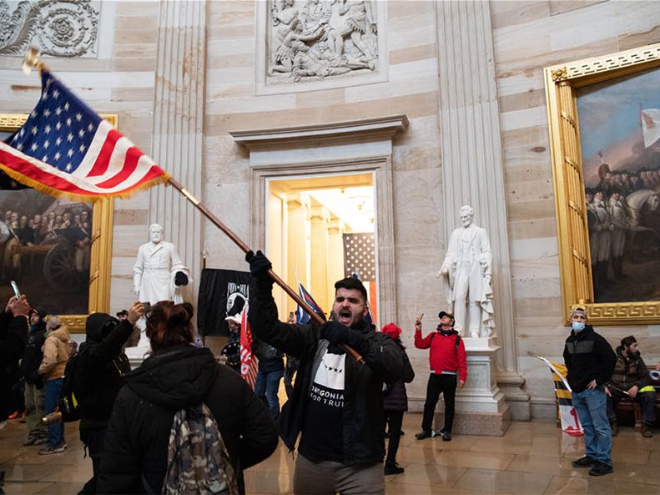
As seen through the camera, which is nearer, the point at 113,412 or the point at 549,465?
the point at 113,412

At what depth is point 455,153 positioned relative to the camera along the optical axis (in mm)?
10046

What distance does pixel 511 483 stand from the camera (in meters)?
5.31

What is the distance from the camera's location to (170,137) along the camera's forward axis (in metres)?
11.4

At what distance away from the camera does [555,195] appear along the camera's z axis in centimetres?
936

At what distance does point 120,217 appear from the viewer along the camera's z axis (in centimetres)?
1128

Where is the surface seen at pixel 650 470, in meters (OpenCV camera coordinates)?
(3.41, 2.37, 5.69)

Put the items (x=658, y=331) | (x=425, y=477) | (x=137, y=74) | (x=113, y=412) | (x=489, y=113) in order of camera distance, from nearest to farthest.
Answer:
(x=113, y=412), (x=425, y=477), (x=658, y=331), (x=489, y=113), (x=137, y=74)

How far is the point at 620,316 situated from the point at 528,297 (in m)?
1.44

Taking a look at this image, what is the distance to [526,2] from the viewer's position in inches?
398

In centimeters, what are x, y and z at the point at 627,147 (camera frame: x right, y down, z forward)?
(505, -170, 904)

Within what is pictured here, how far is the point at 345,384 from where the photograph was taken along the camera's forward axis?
287cm

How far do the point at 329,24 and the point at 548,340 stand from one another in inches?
311

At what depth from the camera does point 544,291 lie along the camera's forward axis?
30.4ft

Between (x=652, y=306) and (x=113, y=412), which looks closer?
(x=113, y=412)

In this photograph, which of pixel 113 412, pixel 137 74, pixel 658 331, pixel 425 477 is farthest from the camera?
pixel 137 74

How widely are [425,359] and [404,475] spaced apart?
4.25 metres

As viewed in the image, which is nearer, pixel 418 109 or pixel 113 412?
pixel 113 412

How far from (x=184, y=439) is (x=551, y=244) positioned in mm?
8404

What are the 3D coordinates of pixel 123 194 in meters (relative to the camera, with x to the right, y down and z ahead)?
(-1.43, -0.36, 3.71)

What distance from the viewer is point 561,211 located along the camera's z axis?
30.3 ft

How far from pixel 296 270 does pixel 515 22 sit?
22.9 feet

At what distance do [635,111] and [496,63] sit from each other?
2.60 m
